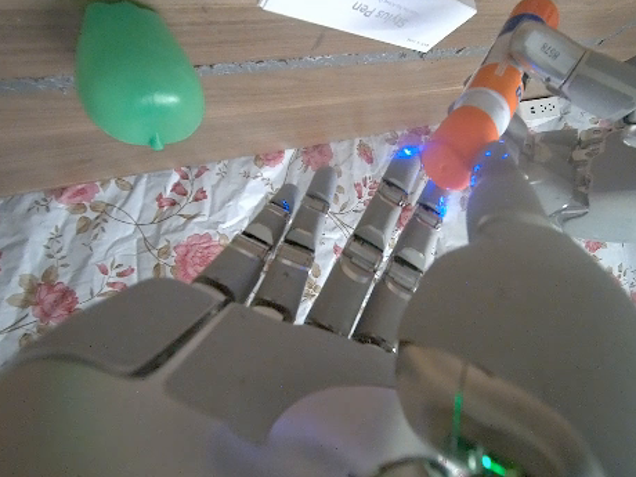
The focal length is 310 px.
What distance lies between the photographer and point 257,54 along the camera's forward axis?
28.9 cm

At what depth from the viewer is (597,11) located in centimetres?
35.2

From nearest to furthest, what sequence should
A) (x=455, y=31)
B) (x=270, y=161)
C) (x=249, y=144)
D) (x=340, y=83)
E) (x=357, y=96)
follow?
1. (x=455, y=31)
2. (x=340, y=83)
3. (x=357, y=96)
4. (x=249, y=144)
5. (x=270, y=161)

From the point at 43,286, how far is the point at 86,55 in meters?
0.41

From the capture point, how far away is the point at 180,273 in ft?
1.70

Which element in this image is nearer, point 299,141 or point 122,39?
point 122,39

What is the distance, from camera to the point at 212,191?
1.771ft

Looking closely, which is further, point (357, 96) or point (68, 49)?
point (357, 96)

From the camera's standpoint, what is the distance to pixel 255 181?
55.7 cm

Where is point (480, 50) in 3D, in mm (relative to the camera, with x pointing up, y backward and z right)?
(220, -379, 207)

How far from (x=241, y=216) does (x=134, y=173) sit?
6.20 inches

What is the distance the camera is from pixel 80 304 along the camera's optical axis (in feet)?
1.61

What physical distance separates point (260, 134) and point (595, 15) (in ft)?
1.51

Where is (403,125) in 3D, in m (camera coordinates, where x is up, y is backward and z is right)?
(0.206, -0.604, 0.171)

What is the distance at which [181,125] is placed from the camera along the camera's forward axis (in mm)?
223

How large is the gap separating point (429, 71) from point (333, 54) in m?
0.16

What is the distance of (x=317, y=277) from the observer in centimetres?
56.0

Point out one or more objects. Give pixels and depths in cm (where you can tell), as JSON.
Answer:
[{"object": "orange cap", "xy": [456, 140]}, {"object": "green ball", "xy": [140, 69], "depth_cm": 19.4}]
